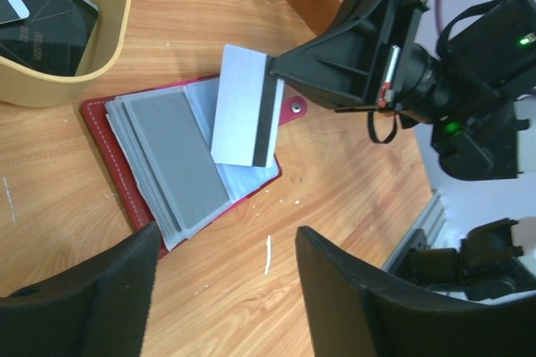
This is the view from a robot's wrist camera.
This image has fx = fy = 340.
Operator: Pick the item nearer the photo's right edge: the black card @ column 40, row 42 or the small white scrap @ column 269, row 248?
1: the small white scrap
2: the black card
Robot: 1
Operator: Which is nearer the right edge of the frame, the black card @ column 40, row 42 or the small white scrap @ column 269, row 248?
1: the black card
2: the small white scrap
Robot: 2
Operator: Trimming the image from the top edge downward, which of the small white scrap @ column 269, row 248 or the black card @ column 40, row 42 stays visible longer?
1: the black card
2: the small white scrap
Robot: 2
